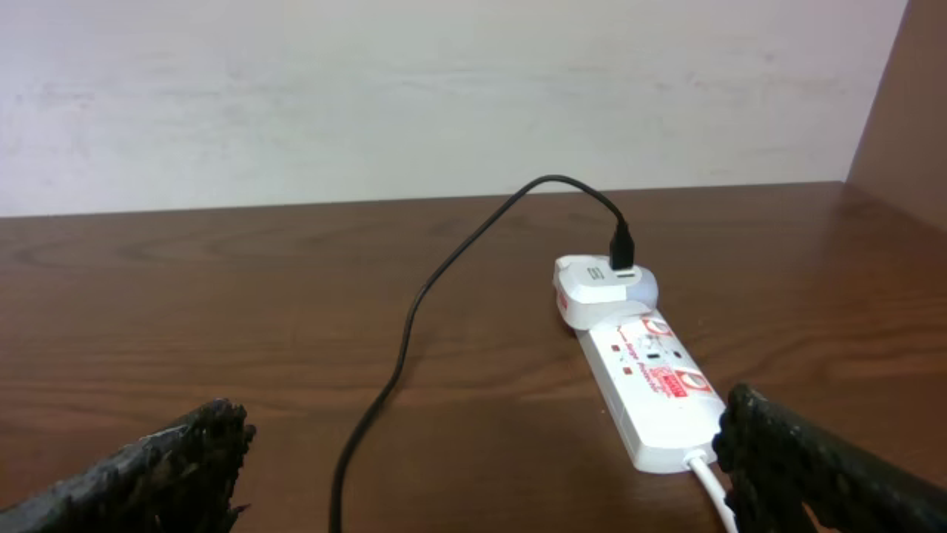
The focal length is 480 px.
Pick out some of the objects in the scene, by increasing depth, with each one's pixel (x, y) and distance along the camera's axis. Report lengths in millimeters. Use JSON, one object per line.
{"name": "white power strip", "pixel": [666, 413], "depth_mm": 271}
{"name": "black USB cable", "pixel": [622, 245], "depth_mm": 350}

